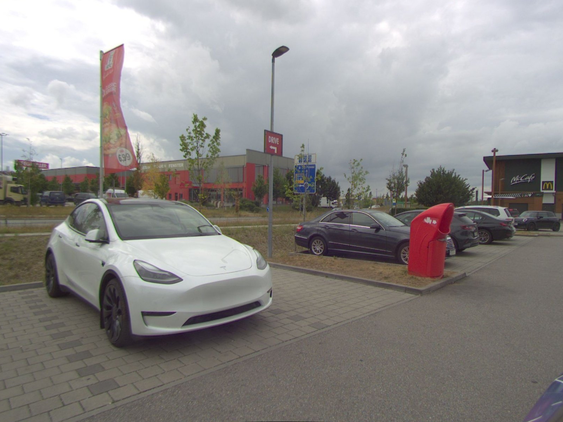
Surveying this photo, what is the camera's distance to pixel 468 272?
8.19 meters

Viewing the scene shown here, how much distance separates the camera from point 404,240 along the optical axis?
364 inches

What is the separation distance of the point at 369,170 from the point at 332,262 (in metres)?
15.2

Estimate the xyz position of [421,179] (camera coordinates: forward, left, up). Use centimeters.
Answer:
(4503, -1819, 392)

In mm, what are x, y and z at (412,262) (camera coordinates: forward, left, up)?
(7336, -2768, -1049)

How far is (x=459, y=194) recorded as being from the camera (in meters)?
50.4

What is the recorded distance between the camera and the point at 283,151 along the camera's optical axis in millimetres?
10651

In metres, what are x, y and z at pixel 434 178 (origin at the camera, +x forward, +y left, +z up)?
(43.51, -19.14, 3.96)

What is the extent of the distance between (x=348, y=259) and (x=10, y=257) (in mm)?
11148

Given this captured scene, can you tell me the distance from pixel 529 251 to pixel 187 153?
12.6 m

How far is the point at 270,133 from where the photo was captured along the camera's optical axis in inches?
404

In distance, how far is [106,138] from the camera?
11746 millimetres

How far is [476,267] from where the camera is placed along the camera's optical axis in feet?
29.0

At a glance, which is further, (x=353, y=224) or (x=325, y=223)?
(x=325, y=223)

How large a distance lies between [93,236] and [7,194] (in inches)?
1749

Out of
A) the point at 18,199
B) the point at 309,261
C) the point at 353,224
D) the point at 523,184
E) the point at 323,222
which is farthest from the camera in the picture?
the point at 523,184

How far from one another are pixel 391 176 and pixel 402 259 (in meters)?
21.8

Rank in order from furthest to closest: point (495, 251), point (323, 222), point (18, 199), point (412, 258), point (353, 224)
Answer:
point (18, 199) → point (495, 251) → point (323, 222) → point (353, 224) → point (412, 258)

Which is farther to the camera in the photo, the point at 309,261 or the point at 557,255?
the point at 557,255

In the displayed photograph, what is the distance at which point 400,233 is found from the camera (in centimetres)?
911

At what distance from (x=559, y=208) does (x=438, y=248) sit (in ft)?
184

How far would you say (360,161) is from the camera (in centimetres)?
2293
